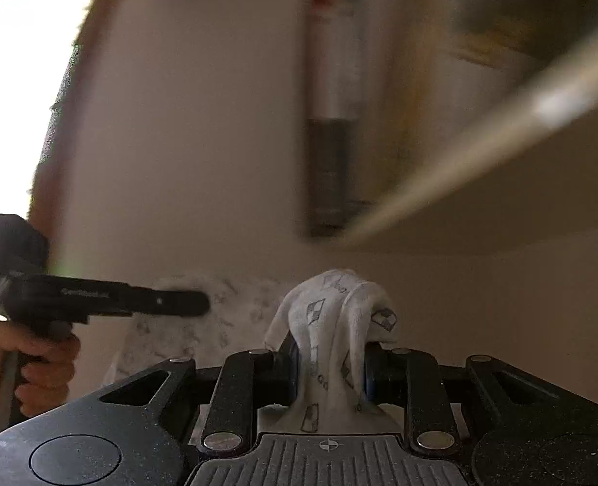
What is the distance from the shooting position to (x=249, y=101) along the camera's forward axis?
0.480m

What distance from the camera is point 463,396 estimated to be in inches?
3.01

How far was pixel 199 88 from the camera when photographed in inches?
18.95

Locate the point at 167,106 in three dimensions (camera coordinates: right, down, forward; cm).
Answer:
(-19.2, -19.6, 47.4)

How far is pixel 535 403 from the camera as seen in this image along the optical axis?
5.7 cm

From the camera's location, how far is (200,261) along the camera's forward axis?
1.433 feet

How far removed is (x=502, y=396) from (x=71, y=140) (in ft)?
1.964

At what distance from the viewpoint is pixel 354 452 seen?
5.4 centimetres

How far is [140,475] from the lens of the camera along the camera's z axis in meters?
0.045

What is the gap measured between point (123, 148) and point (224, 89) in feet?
0.548

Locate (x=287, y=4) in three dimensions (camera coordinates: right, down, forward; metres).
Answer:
(-0.026, -0.403, 0.518)

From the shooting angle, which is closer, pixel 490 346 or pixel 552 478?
pixel 552 478

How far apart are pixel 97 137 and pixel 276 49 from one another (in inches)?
11.83

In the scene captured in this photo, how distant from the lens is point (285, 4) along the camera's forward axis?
0.518m

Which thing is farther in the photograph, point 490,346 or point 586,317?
point 490,346

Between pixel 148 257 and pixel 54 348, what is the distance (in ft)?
0.767

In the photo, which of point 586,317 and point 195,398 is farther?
point 586,317

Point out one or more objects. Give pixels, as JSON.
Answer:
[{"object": "garment", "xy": [332, 313]}]
